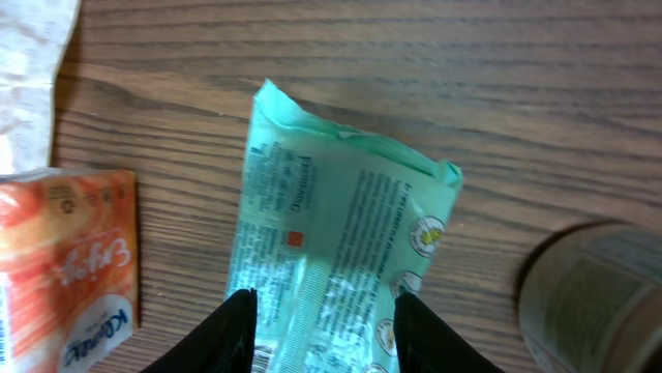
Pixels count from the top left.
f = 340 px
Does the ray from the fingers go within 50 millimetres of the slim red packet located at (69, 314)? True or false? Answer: False.
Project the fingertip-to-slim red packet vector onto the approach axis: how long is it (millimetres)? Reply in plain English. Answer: Looks like 13 millimetres.
